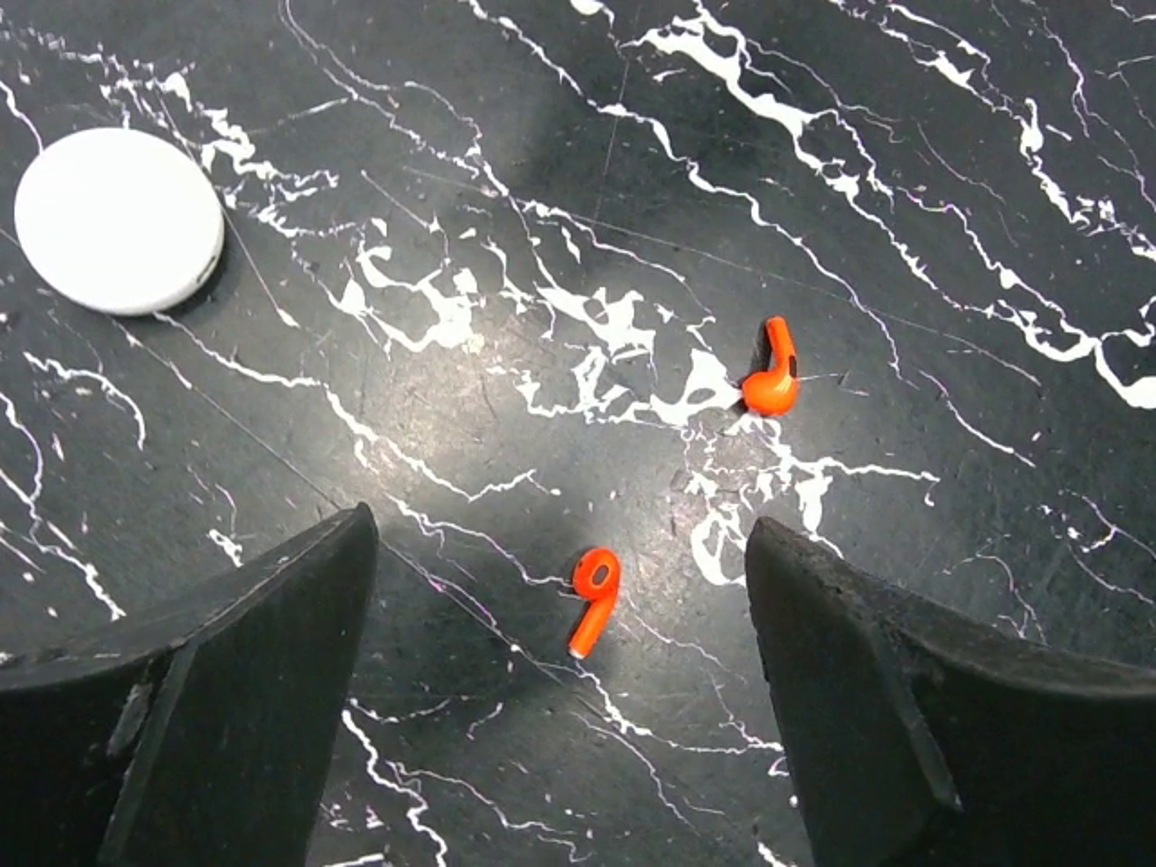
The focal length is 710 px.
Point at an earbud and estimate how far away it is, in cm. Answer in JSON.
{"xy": [600, 569], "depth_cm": 20.5}
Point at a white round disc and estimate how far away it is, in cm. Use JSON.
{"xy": [118, 215], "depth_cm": 18.3}
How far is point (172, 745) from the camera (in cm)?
7.6
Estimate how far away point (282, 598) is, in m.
0.104
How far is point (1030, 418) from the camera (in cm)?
24.9
